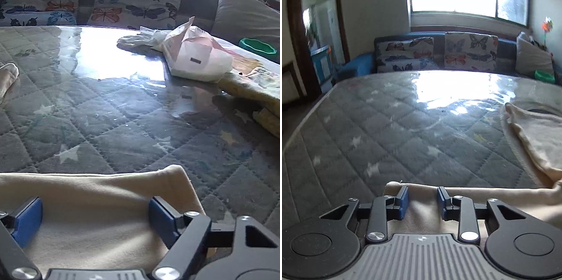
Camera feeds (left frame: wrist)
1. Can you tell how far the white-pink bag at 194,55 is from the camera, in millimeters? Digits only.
306
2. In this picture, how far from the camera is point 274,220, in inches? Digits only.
6.9
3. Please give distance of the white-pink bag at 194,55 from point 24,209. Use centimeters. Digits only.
28.1
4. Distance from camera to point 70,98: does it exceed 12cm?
yes
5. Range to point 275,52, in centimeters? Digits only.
129.1
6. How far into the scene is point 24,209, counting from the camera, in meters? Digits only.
0.103
